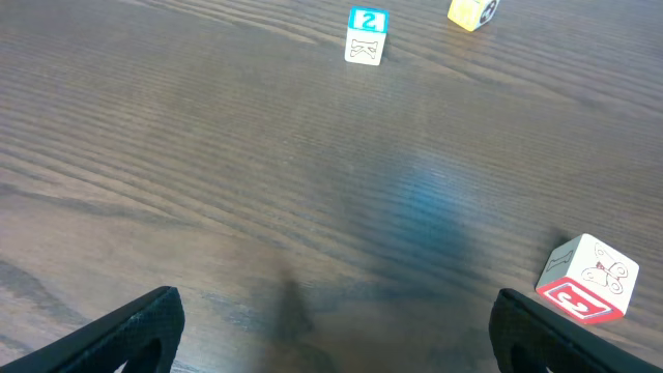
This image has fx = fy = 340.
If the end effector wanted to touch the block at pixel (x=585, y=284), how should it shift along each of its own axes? right: 12.3 cm, then down: 4.2 cm, then forward: 5.5 cm
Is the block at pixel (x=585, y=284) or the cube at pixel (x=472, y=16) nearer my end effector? the block
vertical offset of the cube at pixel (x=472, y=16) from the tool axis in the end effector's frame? up: 7.8 cm
